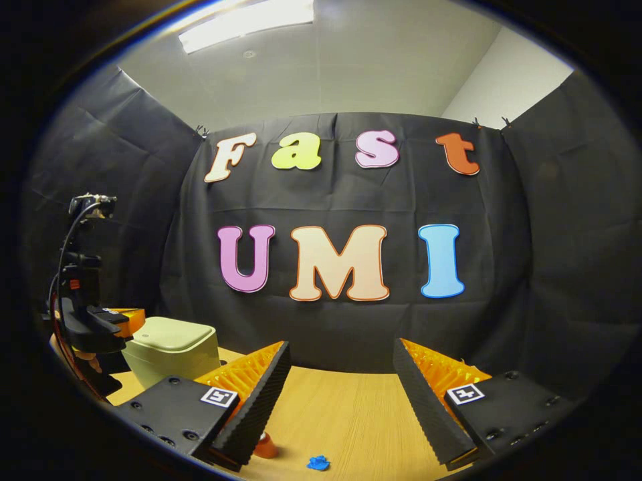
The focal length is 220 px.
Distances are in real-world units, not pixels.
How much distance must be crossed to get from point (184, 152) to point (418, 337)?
157.3 centimetres

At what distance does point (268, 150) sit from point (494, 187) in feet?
3.40

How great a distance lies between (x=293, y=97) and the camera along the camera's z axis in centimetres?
186.4

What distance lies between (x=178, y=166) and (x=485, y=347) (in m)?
1.77

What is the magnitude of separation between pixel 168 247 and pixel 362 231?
0.96m

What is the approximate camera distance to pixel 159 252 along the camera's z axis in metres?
0.91

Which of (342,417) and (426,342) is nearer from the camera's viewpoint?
(342,417)

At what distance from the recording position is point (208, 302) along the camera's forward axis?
82.1cm

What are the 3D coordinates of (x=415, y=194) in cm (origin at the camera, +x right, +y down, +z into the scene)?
(34.6, -20.4, 75.0)

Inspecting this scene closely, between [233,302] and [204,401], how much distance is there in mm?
829

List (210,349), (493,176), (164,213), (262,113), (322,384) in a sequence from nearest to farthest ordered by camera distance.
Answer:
(210,349) → (322,384) → (493,176) → (164,213) → (262,113)

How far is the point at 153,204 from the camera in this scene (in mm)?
872

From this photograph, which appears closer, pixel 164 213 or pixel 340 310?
pixel 340 310

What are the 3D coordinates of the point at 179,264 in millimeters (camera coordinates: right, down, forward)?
(-685, 109, 898)

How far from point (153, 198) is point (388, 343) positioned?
128.9 cm

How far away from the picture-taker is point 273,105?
1.94m

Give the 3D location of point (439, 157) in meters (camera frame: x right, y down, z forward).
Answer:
(0.494, -0.419, 0.791)

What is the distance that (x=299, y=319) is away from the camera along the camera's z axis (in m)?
0.72

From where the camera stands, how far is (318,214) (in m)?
0.80

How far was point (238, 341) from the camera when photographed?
776 millimetres

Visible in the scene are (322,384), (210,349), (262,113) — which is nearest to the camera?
(210,349)

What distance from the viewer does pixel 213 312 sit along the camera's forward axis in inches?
31.94

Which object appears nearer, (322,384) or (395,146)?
(322,384)
